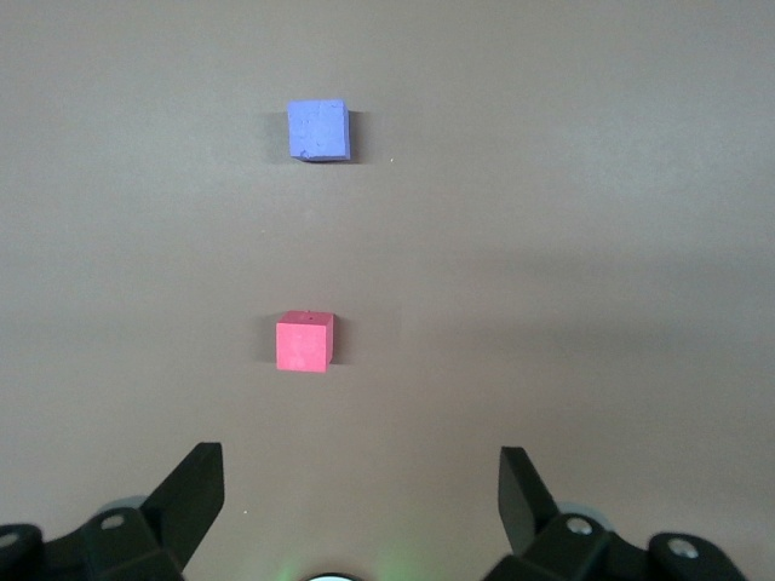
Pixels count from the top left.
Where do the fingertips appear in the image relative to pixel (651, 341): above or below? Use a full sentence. The fingertips appear below pixel (651, 341) in the image.
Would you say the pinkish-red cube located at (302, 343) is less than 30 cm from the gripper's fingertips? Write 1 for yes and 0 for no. 0
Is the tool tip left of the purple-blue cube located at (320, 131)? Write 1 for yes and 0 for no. 0
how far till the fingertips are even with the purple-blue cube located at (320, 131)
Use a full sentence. The approach depth from the fingertips to the purple-blue cube located at (320, 131) is about 0.368 m.
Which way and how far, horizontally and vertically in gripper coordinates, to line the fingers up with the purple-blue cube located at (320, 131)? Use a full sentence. The alignment correction needed for the purple-blue cube located at (320, 131) in the end effector's frame is 0.068 m left and 0.211 m up.
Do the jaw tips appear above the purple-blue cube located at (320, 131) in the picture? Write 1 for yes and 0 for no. 0.
